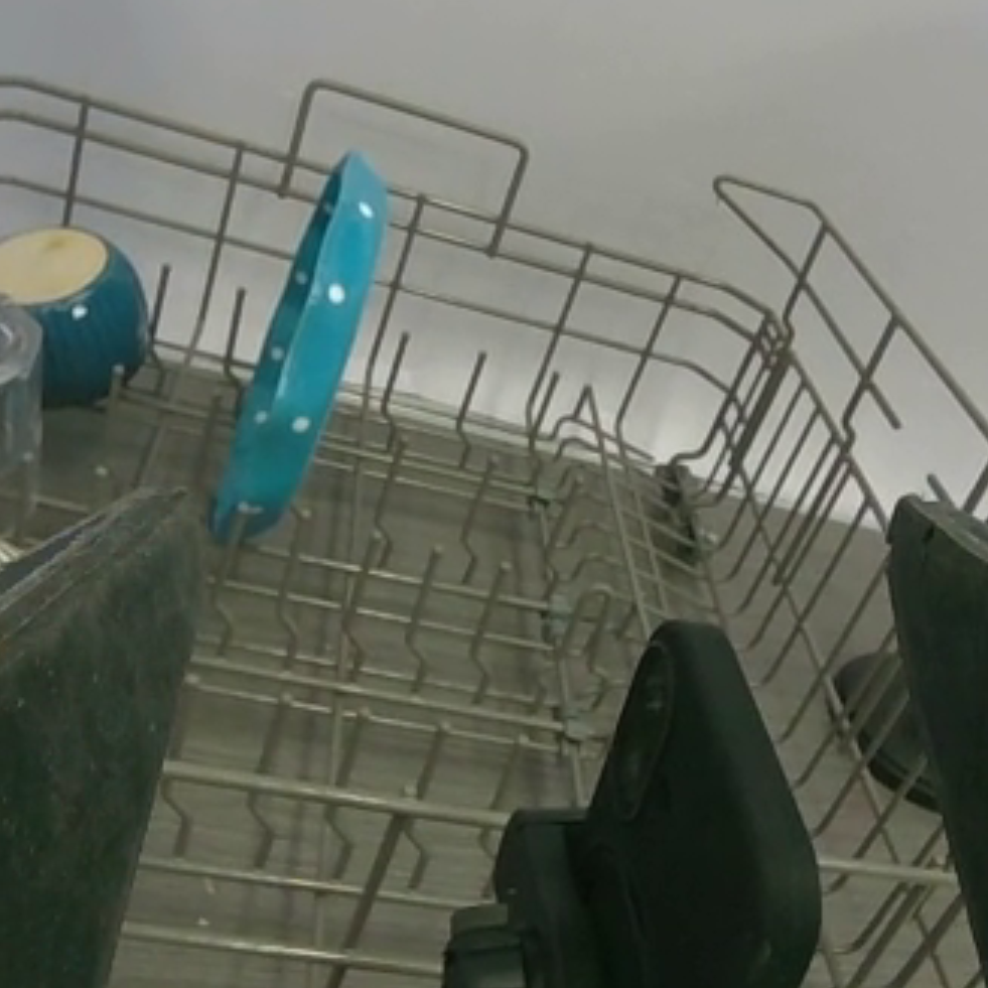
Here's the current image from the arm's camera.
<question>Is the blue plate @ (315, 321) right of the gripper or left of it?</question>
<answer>left</answer>
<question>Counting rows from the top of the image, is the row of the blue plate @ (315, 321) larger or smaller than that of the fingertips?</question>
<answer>smaller</answer>
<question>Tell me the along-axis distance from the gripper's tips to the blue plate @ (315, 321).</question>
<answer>approximately 245 millimeters</answer>
